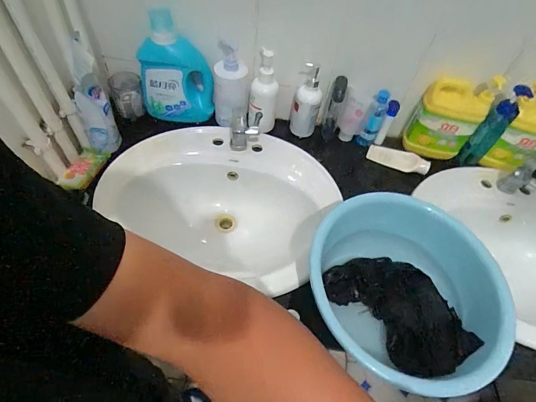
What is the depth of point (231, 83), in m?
0.79
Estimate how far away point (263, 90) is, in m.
0.81
